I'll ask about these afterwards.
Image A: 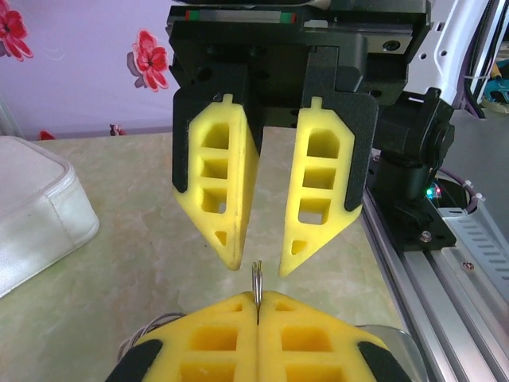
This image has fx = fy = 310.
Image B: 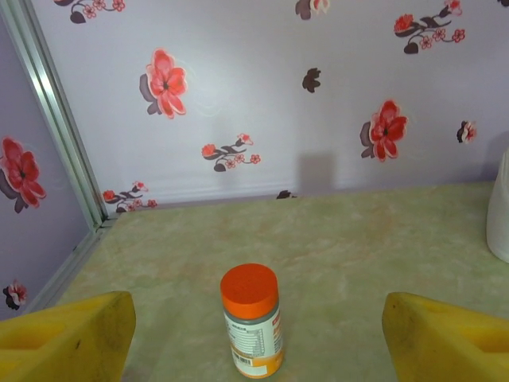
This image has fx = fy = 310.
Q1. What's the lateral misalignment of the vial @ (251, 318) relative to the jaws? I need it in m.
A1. 0.006 m to the left.

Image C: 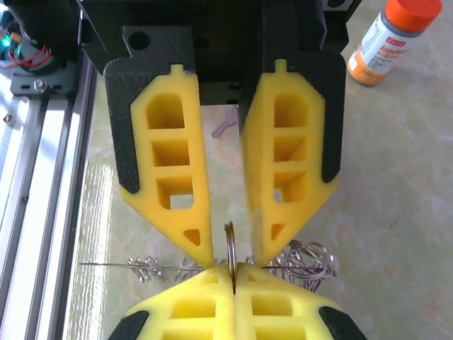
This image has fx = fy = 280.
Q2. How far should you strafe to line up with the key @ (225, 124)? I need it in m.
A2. 0.006 m to the left.

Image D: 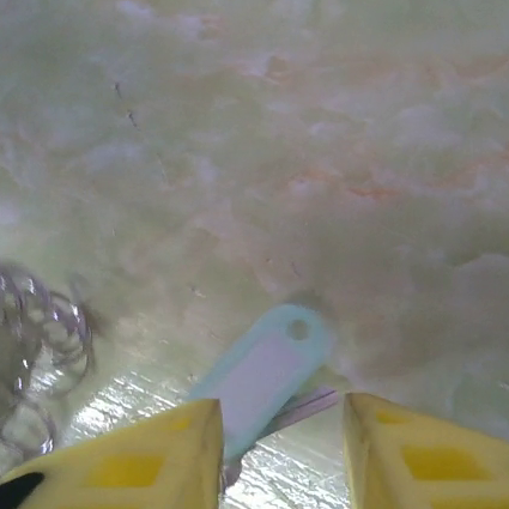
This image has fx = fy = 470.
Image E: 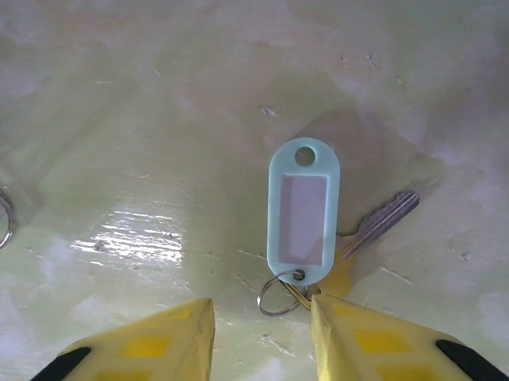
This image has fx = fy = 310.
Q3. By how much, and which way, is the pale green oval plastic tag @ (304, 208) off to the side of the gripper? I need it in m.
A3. 0.014 m to the right.

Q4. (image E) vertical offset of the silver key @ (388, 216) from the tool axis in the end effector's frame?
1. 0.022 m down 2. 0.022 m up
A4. 2. 0.022 m up

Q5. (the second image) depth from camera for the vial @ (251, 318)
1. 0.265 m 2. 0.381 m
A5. 1. 0.265 m

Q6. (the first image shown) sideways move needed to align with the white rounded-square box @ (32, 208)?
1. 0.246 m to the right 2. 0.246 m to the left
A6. 2. 0.246 m to the left

